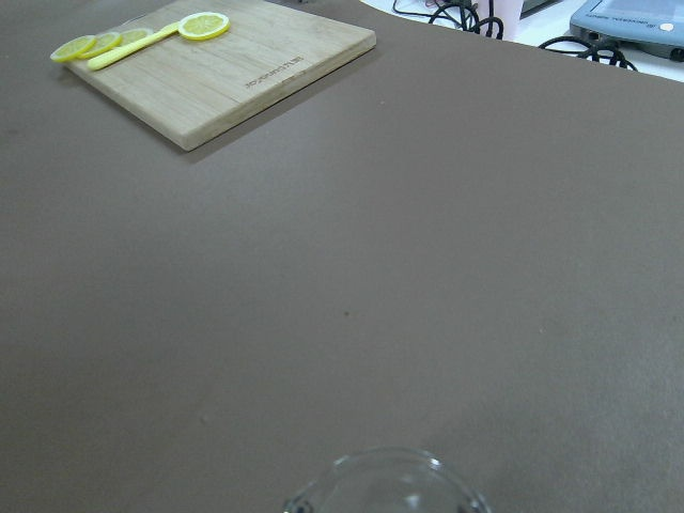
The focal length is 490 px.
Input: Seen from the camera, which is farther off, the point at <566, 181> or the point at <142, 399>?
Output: the point at <566, 181>
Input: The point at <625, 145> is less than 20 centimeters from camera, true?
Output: no
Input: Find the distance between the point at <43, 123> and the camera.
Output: 51.6 centimeters
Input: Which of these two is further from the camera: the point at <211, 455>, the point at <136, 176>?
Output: the point at <136, 176>
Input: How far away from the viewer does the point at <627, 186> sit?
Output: 32.8 centimeters
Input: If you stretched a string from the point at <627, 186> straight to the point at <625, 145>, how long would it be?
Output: 4.8 centimeters
